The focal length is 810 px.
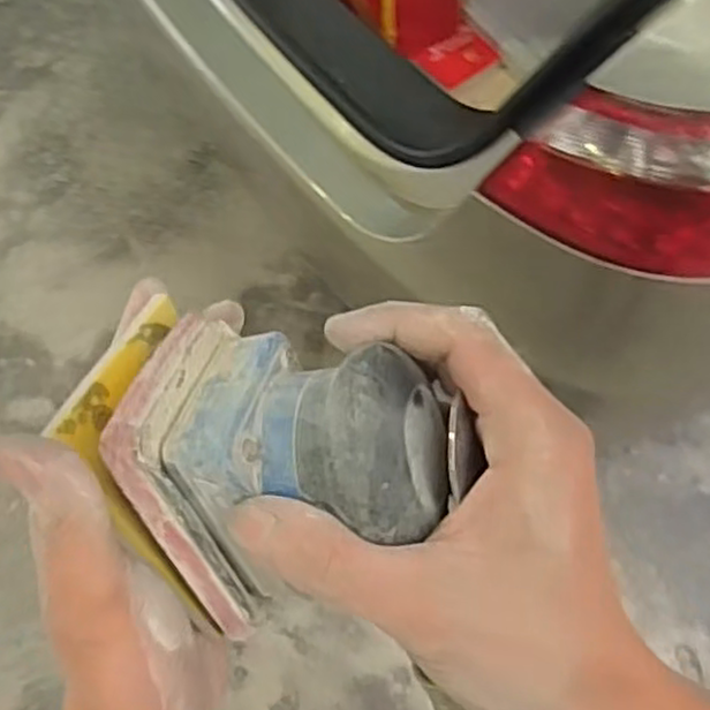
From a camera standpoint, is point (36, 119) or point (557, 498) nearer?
point (557, 498)

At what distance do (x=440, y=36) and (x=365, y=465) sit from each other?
107.3cm

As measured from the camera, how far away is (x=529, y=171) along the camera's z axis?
0.719 m

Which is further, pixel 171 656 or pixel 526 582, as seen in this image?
pixel 171 656

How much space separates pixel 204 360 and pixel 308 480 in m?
0.059

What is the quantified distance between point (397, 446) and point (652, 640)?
4.455 ft

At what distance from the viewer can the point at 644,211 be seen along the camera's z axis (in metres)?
0.688

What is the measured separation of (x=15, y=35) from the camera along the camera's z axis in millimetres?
2000

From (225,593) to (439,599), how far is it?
0.080 meters

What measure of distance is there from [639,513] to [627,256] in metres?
0.863

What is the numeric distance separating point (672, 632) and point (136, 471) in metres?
1.387

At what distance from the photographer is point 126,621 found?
0.240 m

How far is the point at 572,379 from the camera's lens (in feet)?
3.219

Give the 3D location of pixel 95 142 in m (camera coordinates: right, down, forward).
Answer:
(-0.584, -0.478, 1.815)

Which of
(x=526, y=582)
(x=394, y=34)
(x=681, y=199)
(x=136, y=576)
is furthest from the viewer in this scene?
(x=394, y=34)

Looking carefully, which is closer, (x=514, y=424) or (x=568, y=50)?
(x=514, y=424)

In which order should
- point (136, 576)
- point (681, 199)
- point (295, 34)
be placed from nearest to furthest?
point (136, 576)
point (681, 199)
point (295, 34)

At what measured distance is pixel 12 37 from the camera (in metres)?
1.995

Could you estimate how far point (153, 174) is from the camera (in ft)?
6.069

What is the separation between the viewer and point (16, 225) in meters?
1.744

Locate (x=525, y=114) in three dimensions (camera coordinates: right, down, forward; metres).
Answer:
(0.159, -0.224, 0.754)

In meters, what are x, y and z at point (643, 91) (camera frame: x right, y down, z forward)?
(0.209, -0.191, 0.587)

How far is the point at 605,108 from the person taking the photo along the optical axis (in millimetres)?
622
